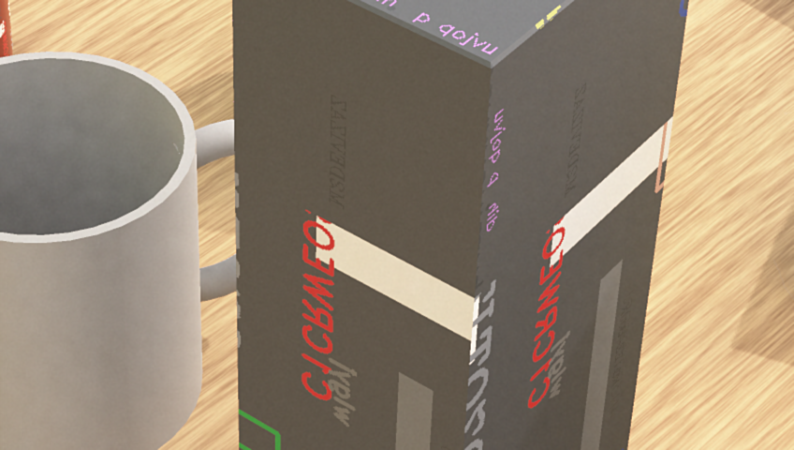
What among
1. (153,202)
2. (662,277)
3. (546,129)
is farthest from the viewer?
(662,277)

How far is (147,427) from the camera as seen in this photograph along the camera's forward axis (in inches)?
26.98

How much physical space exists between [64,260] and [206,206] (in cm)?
14.6

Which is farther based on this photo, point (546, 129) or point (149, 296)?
point (149, 296)

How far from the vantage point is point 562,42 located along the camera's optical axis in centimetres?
49.9

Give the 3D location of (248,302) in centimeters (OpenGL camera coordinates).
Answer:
(-3.5, -1.8, -57.0)

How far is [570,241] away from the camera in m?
0.548

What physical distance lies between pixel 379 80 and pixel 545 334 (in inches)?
3.51

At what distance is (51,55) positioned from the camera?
26.96 inches

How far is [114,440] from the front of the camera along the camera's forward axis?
68.0 centimetres

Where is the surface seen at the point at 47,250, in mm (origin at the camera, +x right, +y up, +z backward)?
(-90, -7, -628)

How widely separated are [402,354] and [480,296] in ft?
0.105

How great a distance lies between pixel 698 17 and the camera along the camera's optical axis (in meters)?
0.859

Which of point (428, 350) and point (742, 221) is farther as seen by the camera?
point (742, 221)

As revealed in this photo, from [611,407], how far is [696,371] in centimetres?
11.4

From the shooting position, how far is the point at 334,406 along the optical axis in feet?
1.871

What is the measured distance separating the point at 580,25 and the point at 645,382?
0.781 ft

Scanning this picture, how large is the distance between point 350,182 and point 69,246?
5.11 inches

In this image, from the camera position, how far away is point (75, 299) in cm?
64.1

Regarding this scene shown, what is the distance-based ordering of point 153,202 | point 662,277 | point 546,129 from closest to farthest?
point 546,129 < point 153,202 < point 662,277

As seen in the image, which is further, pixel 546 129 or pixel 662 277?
pixel 662 277

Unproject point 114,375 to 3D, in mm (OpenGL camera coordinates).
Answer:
(-77, -41, -664)

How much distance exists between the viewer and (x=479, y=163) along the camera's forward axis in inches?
19.44
